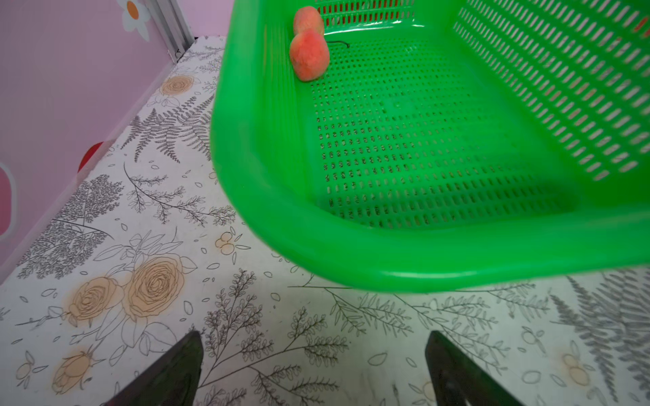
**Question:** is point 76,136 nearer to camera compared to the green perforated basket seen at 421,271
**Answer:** no

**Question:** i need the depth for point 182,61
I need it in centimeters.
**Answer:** 31.3 cm from the camera.

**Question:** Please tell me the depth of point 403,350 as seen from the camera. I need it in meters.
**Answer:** 0.129 m or so.

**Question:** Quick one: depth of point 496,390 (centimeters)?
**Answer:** About 6.3 cm.

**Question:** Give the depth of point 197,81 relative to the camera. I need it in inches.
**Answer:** Approximately 11.3 in.

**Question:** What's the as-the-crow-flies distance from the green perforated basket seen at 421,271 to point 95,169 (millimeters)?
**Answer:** About 289 mm, straight-line.

